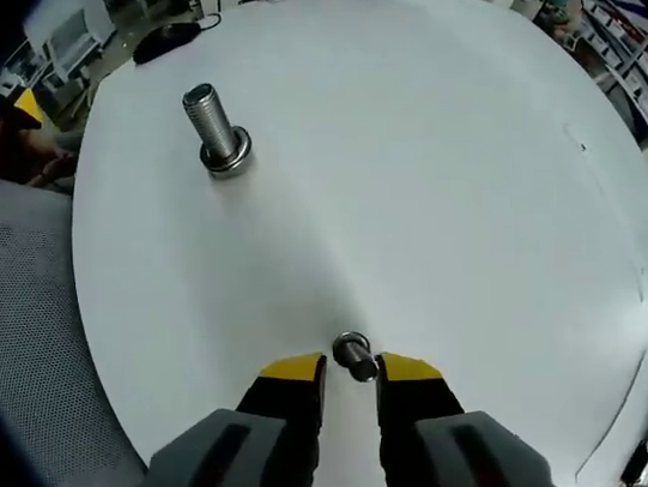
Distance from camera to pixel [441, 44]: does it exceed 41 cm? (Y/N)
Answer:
N
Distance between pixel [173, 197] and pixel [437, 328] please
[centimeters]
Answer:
Somewhere around 19.9 cm.
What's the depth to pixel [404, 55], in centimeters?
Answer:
20.8 cm from the camera.
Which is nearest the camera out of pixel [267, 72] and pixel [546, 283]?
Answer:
Pixel [546, 283].
